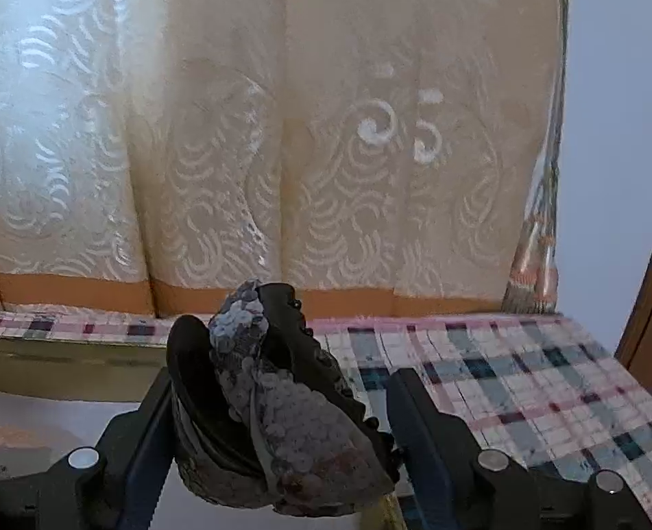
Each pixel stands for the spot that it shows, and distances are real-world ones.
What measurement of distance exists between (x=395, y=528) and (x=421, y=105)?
0.246 metres

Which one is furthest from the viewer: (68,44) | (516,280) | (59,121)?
(516,280)

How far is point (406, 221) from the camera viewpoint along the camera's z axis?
30.9 cm

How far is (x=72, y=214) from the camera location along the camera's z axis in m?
0.261

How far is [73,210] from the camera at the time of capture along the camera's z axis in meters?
0.259

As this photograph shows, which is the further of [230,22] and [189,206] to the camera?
[189,206]

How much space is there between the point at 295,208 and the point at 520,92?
19.2 centimetres

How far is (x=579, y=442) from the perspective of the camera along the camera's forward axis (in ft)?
0.734

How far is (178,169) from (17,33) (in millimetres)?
155

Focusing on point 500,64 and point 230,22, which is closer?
point 230,22

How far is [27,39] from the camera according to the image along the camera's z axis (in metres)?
0.193

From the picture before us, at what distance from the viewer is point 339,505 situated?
0.281 feet

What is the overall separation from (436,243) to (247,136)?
165 millimetres

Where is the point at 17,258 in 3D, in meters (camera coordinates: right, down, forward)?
(-0.245, -0.005, 0.271)

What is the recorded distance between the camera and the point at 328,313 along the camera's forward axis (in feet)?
1.095

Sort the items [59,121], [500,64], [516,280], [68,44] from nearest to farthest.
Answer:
[68,44]
[59,121]
[500,64]
[516,280]

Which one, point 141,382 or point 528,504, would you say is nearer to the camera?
point 528,504

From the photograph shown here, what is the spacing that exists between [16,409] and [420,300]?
1.012 feet

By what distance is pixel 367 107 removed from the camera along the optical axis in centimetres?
26.0

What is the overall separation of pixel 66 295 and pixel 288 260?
18.1cm

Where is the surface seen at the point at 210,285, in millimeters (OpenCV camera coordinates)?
(-87, 16, 310)

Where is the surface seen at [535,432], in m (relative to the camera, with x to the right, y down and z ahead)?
(0.138, 0.107, 0.234)

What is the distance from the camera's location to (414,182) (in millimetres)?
293
